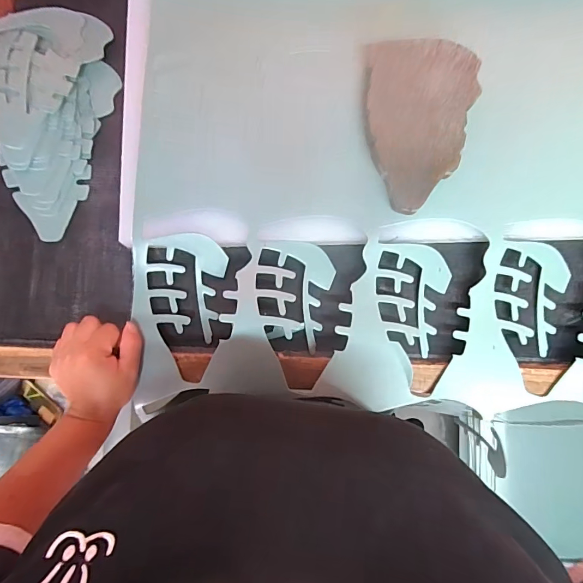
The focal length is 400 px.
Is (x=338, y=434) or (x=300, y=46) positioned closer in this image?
(x=338, y=434)

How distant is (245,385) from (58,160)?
347 millimetres

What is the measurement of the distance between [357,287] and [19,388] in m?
1.173

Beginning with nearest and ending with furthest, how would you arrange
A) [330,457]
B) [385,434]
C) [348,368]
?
[330,457] → [385,434] → [348,368]

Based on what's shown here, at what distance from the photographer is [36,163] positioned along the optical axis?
462 millimetres

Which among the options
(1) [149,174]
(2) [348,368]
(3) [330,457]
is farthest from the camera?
(1) [149,174]

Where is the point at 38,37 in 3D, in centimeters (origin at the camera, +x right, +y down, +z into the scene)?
(-30.5, -30.6, 48.3)

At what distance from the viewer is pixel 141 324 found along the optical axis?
1.398 ft

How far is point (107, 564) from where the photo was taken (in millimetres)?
168

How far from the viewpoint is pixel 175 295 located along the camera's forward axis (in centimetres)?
44.7

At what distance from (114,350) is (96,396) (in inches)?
1.90

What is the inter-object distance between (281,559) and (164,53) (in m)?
0.513

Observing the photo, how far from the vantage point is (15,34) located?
0.485 metres

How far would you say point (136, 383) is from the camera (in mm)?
414

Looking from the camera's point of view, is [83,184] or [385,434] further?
[83,184]

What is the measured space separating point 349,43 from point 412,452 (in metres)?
0.436

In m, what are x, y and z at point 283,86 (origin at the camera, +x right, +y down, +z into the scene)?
(-0.009, -0.233, 0.460)

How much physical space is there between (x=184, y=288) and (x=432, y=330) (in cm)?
28.5

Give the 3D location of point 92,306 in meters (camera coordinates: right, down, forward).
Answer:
(-0.227, 0.018, 0.446)

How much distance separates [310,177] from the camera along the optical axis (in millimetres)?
457

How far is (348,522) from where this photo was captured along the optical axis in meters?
0.197

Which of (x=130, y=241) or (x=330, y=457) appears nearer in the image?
(x=330, y=457)

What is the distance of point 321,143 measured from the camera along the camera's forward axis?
1.509ft
